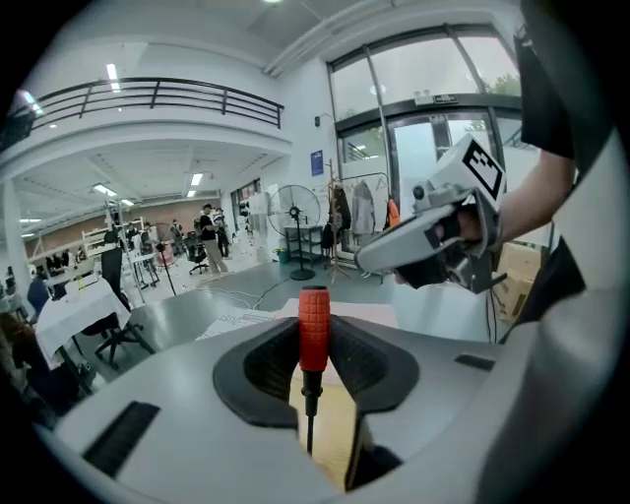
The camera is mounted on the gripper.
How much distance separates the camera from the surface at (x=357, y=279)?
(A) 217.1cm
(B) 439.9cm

A

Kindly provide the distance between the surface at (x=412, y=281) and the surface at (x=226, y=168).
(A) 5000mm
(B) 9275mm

A

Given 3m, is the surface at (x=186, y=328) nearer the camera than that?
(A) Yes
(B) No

A

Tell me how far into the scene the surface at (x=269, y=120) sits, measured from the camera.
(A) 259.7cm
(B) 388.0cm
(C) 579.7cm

A

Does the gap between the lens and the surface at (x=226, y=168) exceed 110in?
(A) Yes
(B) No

A

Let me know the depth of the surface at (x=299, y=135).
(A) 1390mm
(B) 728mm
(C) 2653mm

C

